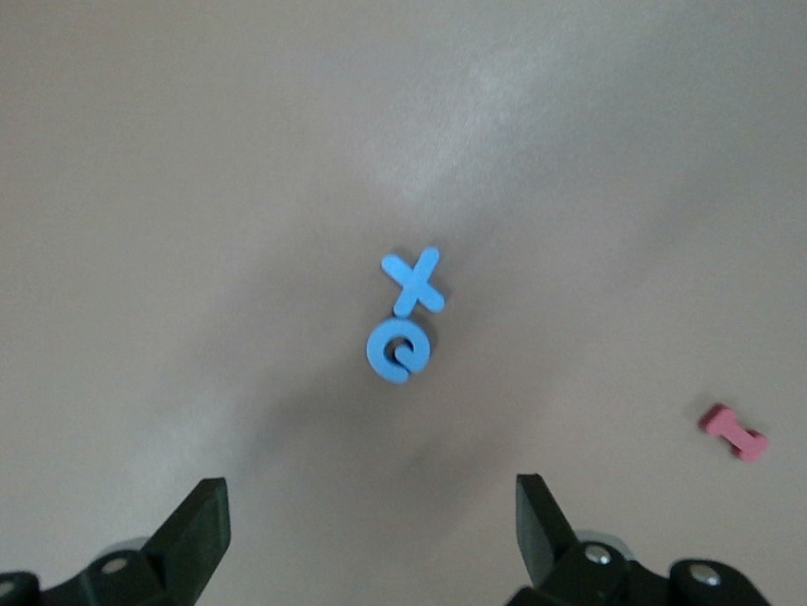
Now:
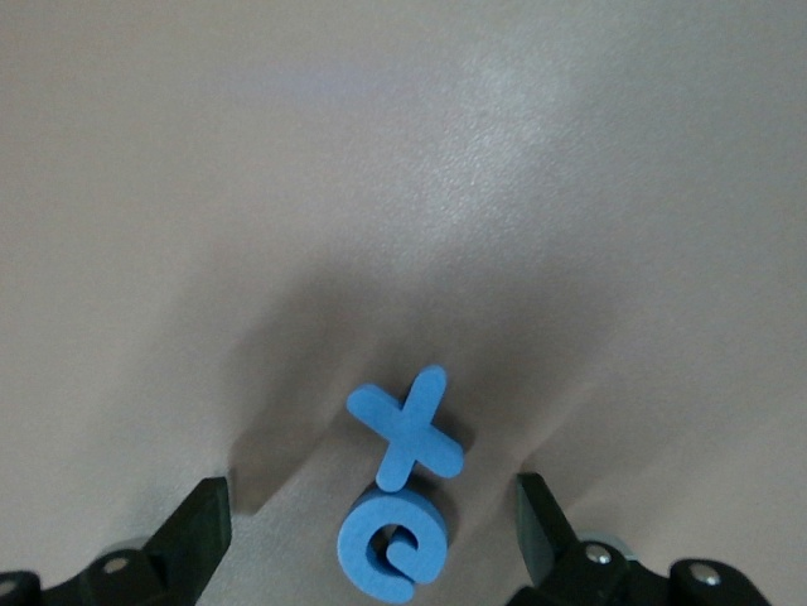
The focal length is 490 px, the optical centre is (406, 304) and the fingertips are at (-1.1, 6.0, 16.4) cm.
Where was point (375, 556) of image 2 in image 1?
[388, 354]
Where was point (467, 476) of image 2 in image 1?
[446, 317]
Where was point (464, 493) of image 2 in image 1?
[443, 326]
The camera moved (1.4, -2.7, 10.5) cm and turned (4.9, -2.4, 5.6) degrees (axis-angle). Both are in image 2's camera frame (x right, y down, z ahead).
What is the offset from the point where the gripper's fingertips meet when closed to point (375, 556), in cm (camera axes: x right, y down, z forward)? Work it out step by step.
Match in image 1: (388, 354)
Lens distortion: small
With the camera's turn undone = (388, 354) rotated by (-4.9, 2.4, -5.6) degrees = (416, 397)
Shift in y = 397 - 556 = -159 px
Pixels from centre = 397 - 304 = 93 px
Depth = (focal length * move down - pixels from centre * move ahead) / shift = (490 * (-2.7) - 93 * 10.5) / (-159) = (-1323 - 976.5) / (-159) = -2299.5 / (-159) = 14.5 cm
Right of the camera = (x - centre x) * depth / focal length = (375 - 406) * 14.5 / 490 = -0.9 cm
Down from the camera = (y - centre y) * depth / focal length = (556 - 304) * 14.5 / 490 = 7.5 cm
Offset = (right, down, depth) - fingertips = (-0.9, 7.5, 14.5) - (-1.1, 6.0, 16.4) = (0.2, 1.5, -1.9) cm
Between the fingers? maybe
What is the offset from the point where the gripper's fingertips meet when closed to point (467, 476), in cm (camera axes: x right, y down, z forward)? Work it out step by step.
Match in image 1: (446, 317)
Lens distortion: small
With the camera's turn undone = (446, 317) rotated by (-4.9, 2.4, -5.6) degrees = (470, 354)
Shift in y = 354 - 476 = -122 px
Pixels from centre = 354 - 304 = 50 px
Depth = (focal length * move down - pixels from centre * move ahead) / shift = (490 * (-2.7) - 50 * 10.5) / (-122) = (-1323 - 525) / (-122) = -1848 / (-122) = 15.1 cm
Right of the camera = (x - centre x) * depth / focal length = (467 - 406) * 15.1 / 490 = 1.9 cm
Down from the camera = (y - centre y) * depth / focal length = (476 - 304) * 15.1 / 490 = 5.3 cm
Offset = (right, down, depth) - fingertips = (1.9, 5.3, 15.1) - (-1.1, 6.0, 16.4) = (3.0, -0.7, -1.3) cm
Between the fingers? maybe
